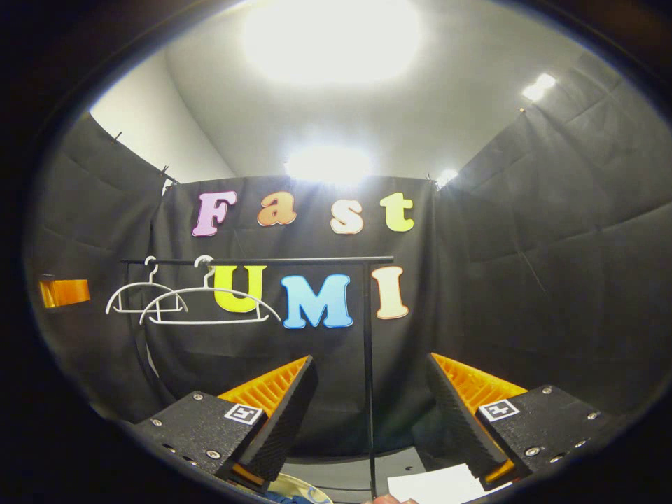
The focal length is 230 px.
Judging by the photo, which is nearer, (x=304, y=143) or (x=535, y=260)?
(x=535, y=260)

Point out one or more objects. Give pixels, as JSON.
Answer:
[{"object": "white sheet", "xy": [435, 485]}]

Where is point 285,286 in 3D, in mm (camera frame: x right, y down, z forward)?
(-252, 190, 1072)

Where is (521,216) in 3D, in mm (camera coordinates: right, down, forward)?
(589, -138, 534)

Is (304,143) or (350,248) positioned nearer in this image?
(350,248)

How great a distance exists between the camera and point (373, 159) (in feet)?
9.045

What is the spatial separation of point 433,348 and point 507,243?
684 millimetres

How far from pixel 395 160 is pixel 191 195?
2.488m

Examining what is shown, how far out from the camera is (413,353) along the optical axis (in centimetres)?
94.9

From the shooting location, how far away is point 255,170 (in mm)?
3119

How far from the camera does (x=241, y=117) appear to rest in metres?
2.060

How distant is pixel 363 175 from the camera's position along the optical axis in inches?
52.59

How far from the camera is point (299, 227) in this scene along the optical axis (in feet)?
3.904

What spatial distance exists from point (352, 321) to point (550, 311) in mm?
841

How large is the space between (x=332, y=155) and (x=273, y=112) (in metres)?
1.079

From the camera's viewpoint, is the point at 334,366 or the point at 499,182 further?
the point at 334,366

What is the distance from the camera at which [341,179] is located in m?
1.311

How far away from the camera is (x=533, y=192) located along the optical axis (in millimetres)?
470
